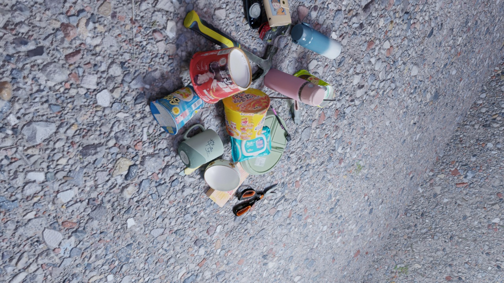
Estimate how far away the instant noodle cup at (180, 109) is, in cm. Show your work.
Edges: (158, 123), (197, 94)
Real span across the view ≈ 12.2 cm
Span in pixels = √((197 − 158)² + (123 − 94)²) = 49 px
Focal length ≈ 360 px
Depth = focal length × real span / span in pixels = 360 × 12.2 / 49 = 89.6 cm
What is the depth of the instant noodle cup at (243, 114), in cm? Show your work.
Edges: (249, 87), (249, 139)
Real span across the view ≈ 15.2 cm
Span in pixels = 139 − 87 = 52 px
Depth = focal length × real span / span in pixels = 360 × 15.2 / 52 = 105.2 cm
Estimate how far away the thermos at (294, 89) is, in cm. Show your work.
Edges: (265, 75), (323, 99)
Real span across the view ≈ 19.0 cm
Span in pixels = √((323 − 265)² + (99 − 75)²) = 63 px
Depth = focal length × real span / span in pixels = 360 × 19.0 / 63 = 108.6 cm
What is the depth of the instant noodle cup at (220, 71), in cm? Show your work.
Edges: (189, 74), (251, 74)
Real span across the view ≈ 15.6 cm
Span in pixels = 251 − 189 = 62 px
Depth = focal length × real span / span in pixels = 360 × 15.6 / 62 = 90.6 cm
